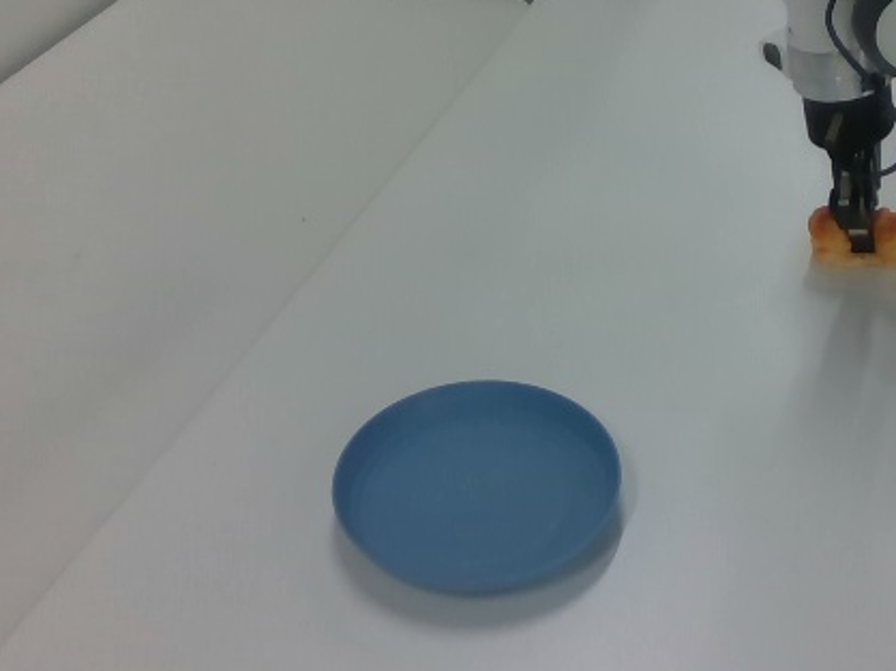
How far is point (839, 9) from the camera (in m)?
1.05
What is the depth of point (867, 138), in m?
1.13
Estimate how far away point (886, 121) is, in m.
1.13
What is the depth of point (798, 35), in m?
1.09
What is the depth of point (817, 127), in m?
1.14
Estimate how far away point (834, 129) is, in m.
1.13
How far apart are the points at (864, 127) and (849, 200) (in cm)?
6.5
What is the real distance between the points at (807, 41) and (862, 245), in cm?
23.0
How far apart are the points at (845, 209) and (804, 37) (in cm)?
16.0
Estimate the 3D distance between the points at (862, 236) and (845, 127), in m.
0.13
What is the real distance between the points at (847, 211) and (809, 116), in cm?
9.0
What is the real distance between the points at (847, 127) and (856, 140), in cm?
1.5
